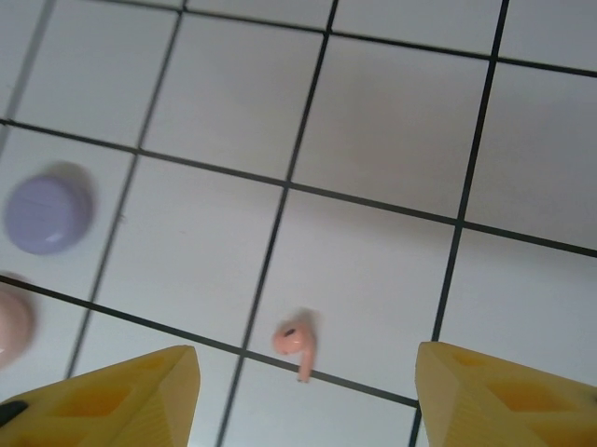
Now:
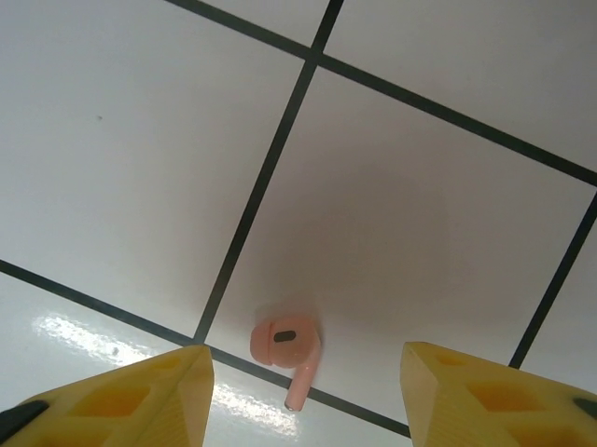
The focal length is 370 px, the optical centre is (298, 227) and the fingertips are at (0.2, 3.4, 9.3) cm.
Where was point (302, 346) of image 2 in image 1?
[299, 337]
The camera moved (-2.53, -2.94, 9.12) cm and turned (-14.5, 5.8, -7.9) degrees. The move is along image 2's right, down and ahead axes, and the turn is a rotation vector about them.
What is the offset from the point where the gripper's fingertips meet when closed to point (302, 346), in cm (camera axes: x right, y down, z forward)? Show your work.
Same point in image 1: (299, 337)
Lens distortion: small
Without the rotation = (299, 337) rotated by (14.5, -5.8, 7.9) degrees = (254, 237)
Parallax in y = 237 - 346 = -109 px
Pixels from centre = 237 - 227 = 10 px
Depth = (focal length * move down - pixels from centre * move ahead) / parallax = (370 * (-2.94) - 10 * 9.12) / (-109) = (-1087.8 - 91.2) / (-109) = -1179 / (-109) = 10.8 cm
Right of the camera = (x - centre x) * depth / focal length = (302 - 298) * 10.8 / 370 = 0.1 cm
Down from the camera = (y - centre y) * depth / focal length = (346 - 227) * 10.8 / 370 = 3.5 cm
From the fingertips = (right, down, depth) - fingertips = (0.1, 3.5, 10.8) - (0.2, 3.4, 9.3) = (-0.1, 0.1, 1.5) cm
Would closing now pinch that exact spot? maybe
